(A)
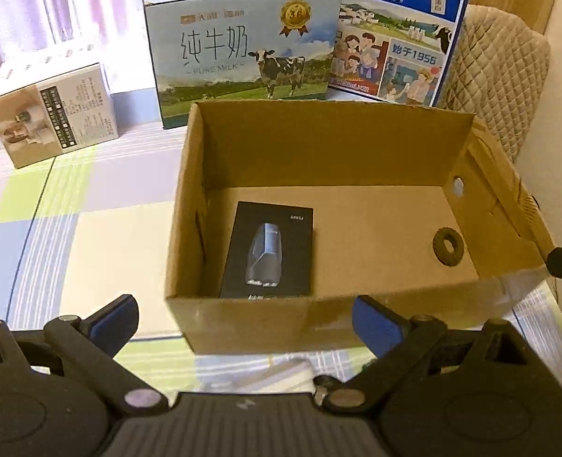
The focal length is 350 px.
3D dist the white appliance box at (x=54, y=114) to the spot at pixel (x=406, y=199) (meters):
0.496
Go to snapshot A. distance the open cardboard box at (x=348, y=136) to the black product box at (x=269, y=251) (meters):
0.161
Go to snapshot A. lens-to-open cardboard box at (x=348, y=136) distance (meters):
0.376
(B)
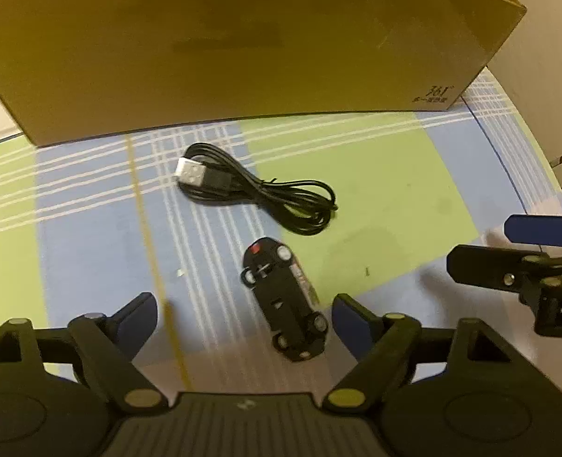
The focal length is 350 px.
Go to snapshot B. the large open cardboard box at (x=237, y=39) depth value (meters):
0.155
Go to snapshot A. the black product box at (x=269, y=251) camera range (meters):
0.323
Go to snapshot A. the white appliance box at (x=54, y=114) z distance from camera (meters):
0.388
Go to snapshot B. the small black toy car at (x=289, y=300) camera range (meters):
0.166
